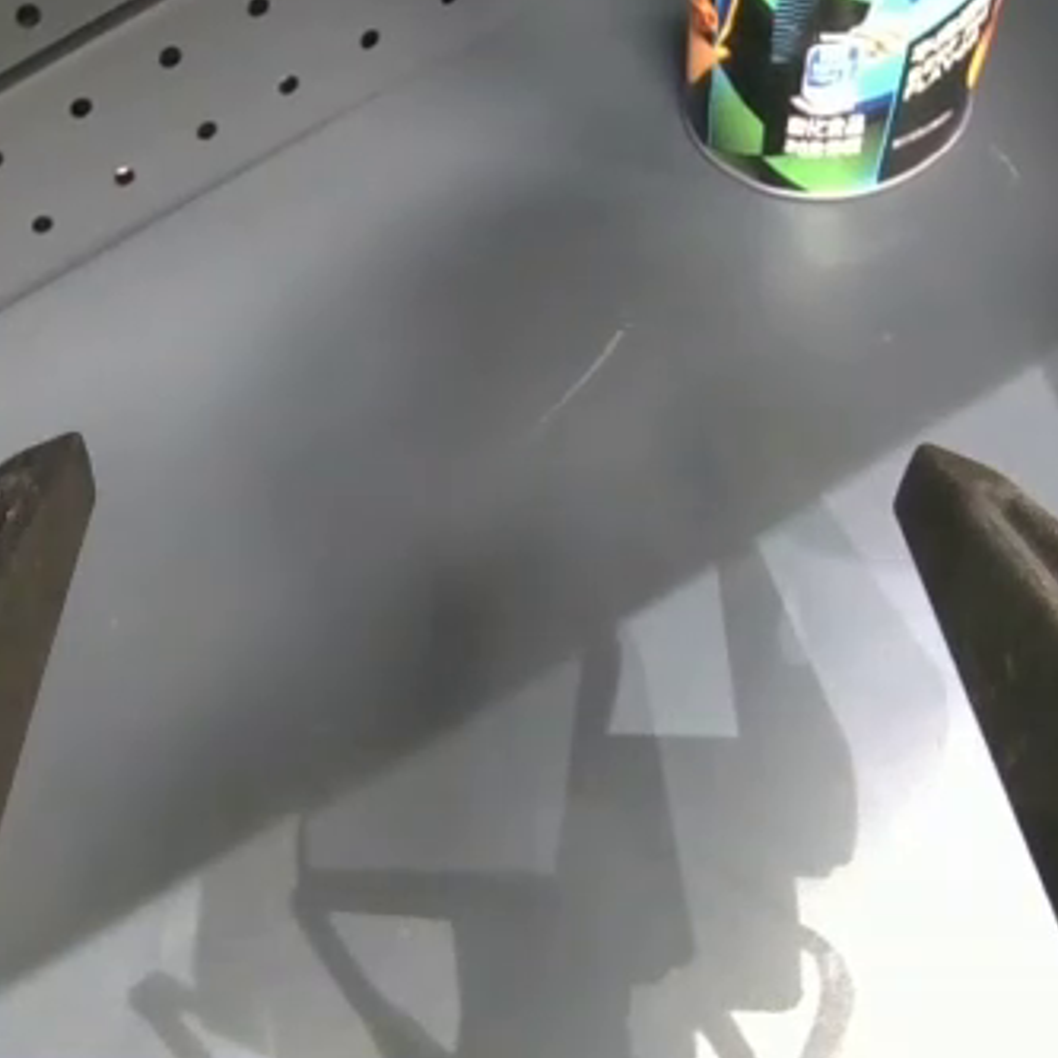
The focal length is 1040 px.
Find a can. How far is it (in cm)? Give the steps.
Pixel: (840, 33)
Opposite edges: (687, 74), (980, 74)
Apparent size = 980 - 687 = 293 px
Actual size ≈ 6.0 cm
Distance = focal length * actual size / apparent size = 1040 * 6.0 / 293 = 21.3 cm
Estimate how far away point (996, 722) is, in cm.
10.8
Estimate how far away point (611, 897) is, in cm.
17.7
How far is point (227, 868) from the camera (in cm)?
18.8
